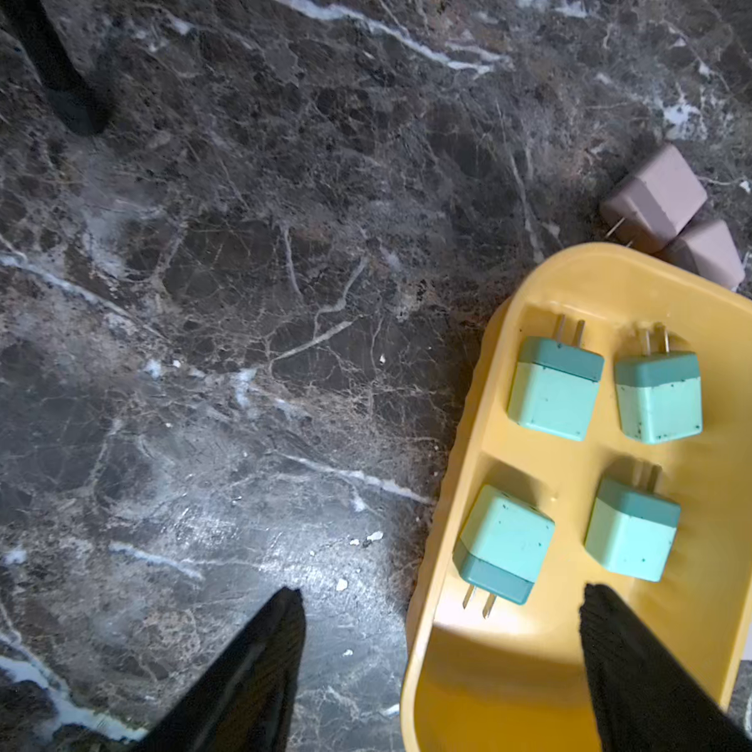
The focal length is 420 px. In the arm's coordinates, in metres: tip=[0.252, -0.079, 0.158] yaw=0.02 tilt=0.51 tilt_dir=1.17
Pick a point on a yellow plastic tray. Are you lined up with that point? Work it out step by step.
Yellow plastic tray: at (494, 690)
Where the gripper would land: (382, 463)
Error right in the picture ≈ 0.063 m
Error up in the picture ≈ -0.126 m
Picture right, in the arm's axes = (cos(yaw), sin(yaw)) = (cos(0.02), sin(0.02)) = (1.000, 0.020)
Picture up, in the arm's axes = (-sin(yaw), cos(yaw)) = (-0.020, 1.000)
Move = error right × picture right + error up × picture up = 0.063 × (1.000, 0.020) + (-0.126) × (-0.020, 1.000) = (0.066, -0.125) m
New position = tip + move = (0.252, -0.079) + (0.066, -0.125) = (0.318, -0.204) m
Distance to move = √(0.066² + (-0.125)²) = 0.141 m
Lined up (within 0.02 m)? 0.141 ≥ 0.02, so no
